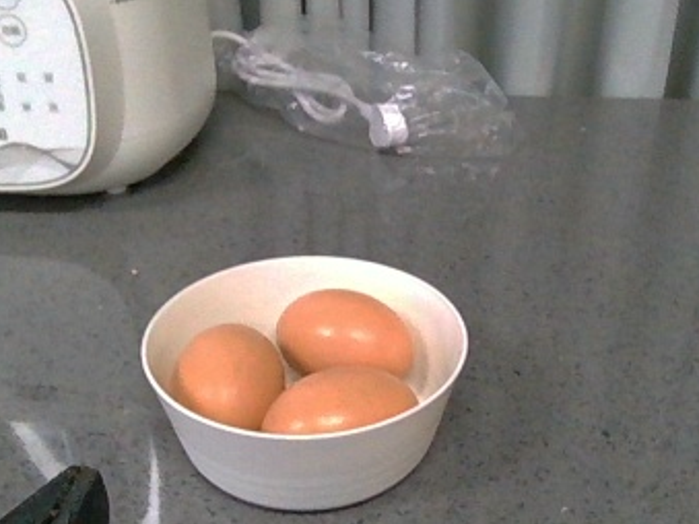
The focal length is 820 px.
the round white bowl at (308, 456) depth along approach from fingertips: 12.5 cm.
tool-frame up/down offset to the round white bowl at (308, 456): Down by 10.2 cm.
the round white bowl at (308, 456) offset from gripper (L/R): Left by 2.4 cm.
